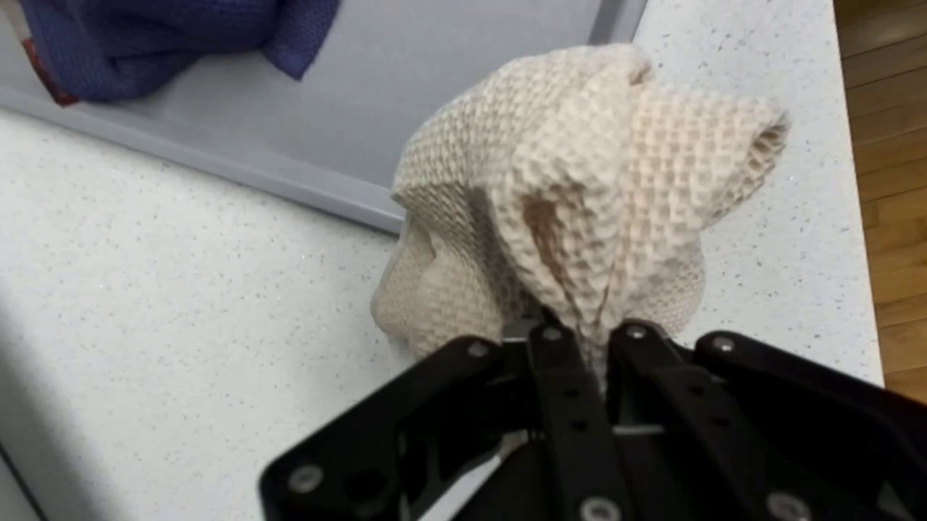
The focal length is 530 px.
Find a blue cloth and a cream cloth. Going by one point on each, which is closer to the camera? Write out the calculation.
Blue cloth: at (114, 44), depth ~ 27.6 cm
Cream cloth: at (571, 171), depth ~ 12.2 cm
Comparison: 12.2 < 27.6
Answer: cream cloth
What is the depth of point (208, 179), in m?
0.33
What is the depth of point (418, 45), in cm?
29.3
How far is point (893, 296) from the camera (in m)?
1.11
